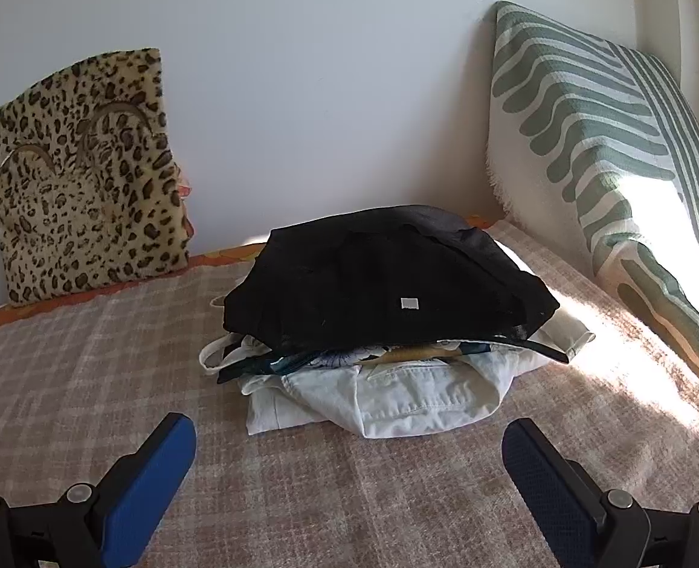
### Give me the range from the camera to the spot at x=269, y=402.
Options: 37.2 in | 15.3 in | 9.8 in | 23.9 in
9.8 in

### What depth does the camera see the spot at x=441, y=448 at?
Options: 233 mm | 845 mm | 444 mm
233 mm

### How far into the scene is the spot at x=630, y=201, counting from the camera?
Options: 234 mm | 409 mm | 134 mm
409 mm

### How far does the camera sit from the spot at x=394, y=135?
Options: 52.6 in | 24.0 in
24.0 in

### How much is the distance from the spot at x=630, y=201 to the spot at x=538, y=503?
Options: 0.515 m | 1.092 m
0.515 m

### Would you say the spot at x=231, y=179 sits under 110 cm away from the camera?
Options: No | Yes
Yes

